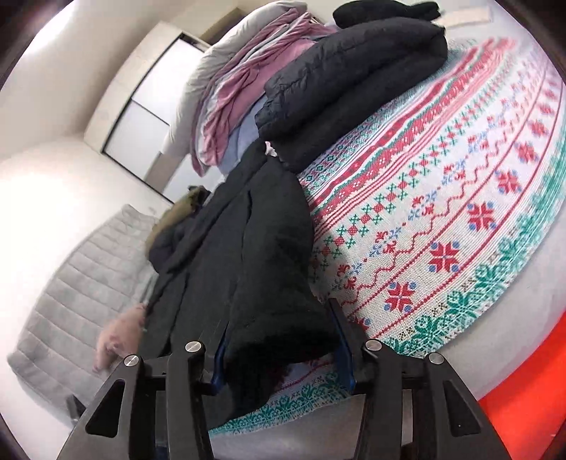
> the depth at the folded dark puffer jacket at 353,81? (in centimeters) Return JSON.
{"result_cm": 20.1}
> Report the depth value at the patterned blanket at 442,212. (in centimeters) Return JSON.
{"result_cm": 10.2}
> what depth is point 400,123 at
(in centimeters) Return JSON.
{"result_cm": 16.9}
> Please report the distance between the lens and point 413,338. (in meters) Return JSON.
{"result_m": 0.084}
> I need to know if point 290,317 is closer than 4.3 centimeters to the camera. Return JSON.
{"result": false}
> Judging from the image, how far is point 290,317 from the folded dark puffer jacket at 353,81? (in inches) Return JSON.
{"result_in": 10.6}
